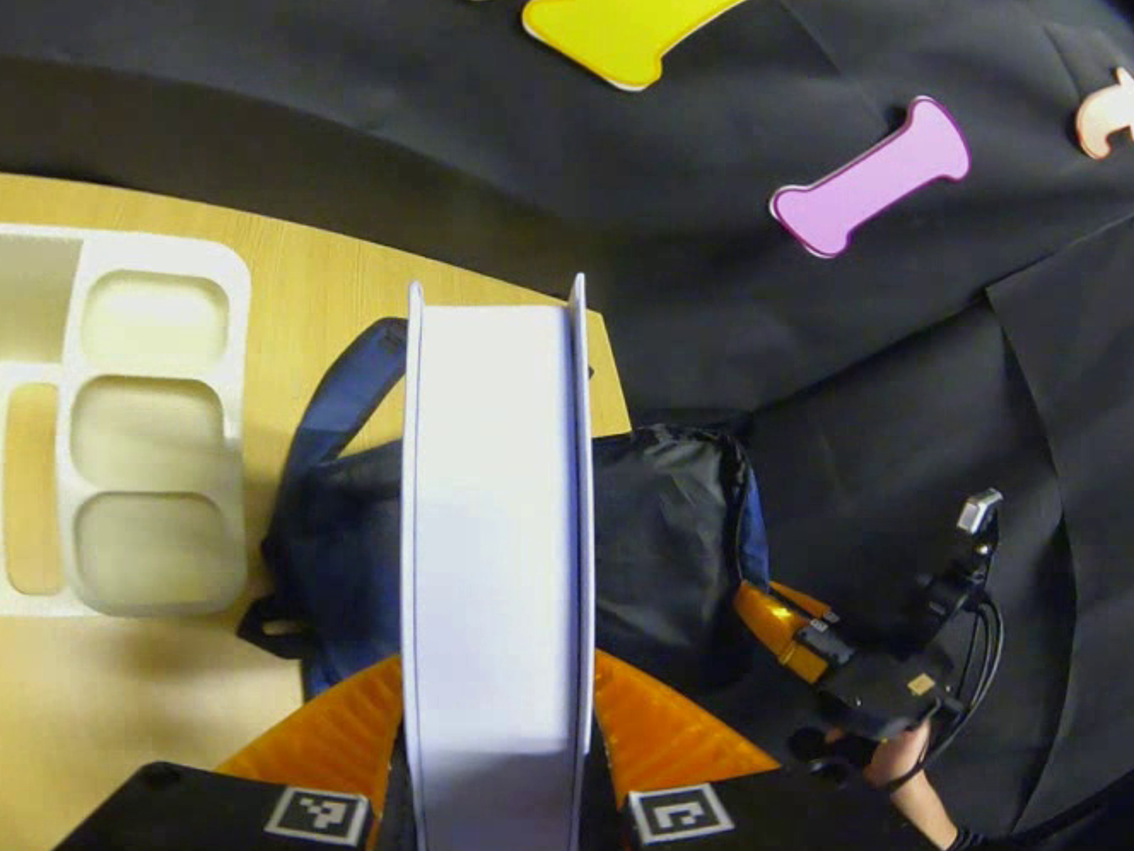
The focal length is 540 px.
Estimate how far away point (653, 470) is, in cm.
38.2
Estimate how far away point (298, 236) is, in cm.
53.8
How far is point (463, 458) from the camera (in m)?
0.107
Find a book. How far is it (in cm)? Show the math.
Location: (496, 424)
Edge pixels: (402, 599), (593, 599)
Size in pixels = 593 − 402 = 191 px
Real size ≈ 3.8 cm
Depth = focal length × real size ÷ size in pixels = 540 × 3.8 ÷ 191 = 10.7 cm
